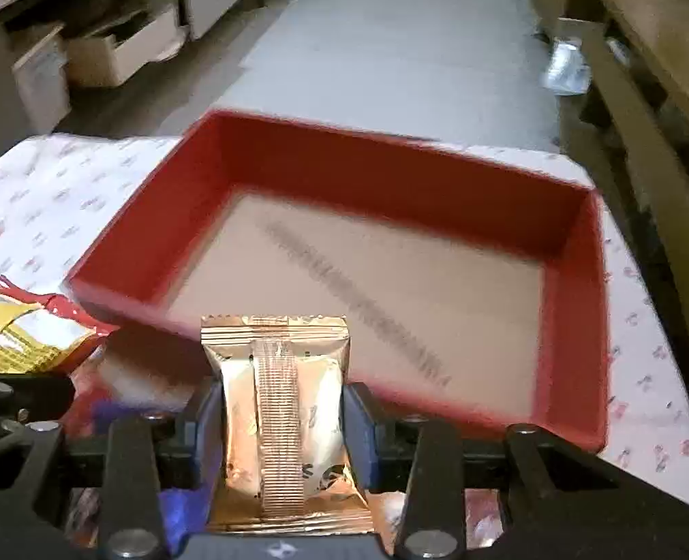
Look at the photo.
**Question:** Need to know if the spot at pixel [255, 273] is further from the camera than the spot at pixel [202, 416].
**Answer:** Yes

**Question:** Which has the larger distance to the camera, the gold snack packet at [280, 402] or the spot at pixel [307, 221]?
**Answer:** spot at pixel [307, 221]

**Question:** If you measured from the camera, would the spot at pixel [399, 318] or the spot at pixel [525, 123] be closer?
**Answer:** spot at pixel [399, 318]

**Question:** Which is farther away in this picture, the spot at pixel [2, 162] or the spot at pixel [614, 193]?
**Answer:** spot at pixel [614, 193]

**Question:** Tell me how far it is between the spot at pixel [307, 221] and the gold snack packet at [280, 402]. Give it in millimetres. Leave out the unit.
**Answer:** 257

